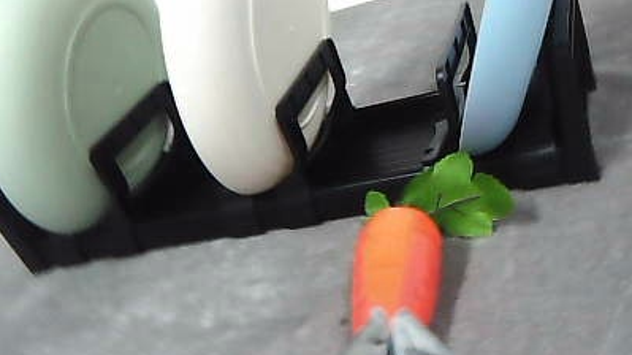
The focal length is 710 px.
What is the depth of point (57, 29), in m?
0.411
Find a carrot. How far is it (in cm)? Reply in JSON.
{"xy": [398, 257], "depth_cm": 32.2}
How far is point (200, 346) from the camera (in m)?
0.375
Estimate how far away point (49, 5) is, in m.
0.404
